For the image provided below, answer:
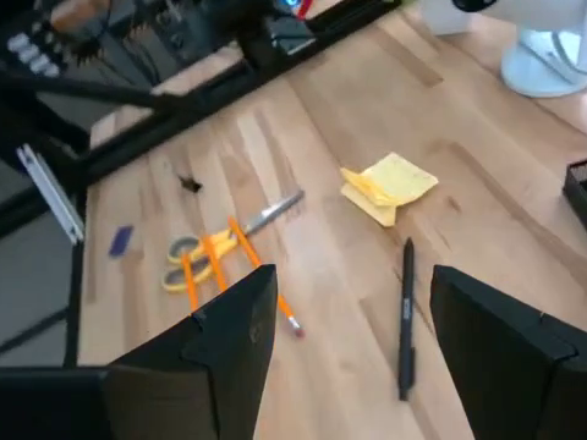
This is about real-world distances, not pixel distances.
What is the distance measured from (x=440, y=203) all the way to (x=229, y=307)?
34.9 cm

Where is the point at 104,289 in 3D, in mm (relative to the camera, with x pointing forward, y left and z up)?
(522, 238, -87)

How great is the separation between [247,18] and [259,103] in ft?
0.391

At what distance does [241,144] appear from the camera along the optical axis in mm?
577

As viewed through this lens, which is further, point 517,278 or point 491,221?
point 491,221

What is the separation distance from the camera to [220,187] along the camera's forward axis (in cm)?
54.0

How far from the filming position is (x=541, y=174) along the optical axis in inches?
14.13

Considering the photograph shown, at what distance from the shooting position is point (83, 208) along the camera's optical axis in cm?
65.1

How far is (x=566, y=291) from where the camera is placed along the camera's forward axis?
29.7cm

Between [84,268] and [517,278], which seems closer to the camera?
[517,278]

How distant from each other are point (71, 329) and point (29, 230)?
0.266m

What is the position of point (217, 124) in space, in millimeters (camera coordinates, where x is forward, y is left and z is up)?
(631, 118, 150)

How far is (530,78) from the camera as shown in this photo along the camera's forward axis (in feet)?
1.353

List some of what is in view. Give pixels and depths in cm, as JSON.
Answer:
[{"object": "pen", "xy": [405, 319], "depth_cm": 33.2}]

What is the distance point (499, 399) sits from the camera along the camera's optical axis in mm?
73

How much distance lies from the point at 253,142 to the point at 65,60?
4.724 feet

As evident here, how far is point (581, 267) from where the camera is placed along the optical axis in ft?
0.990

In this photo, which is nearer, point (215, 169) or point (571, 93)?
point (571, 93)
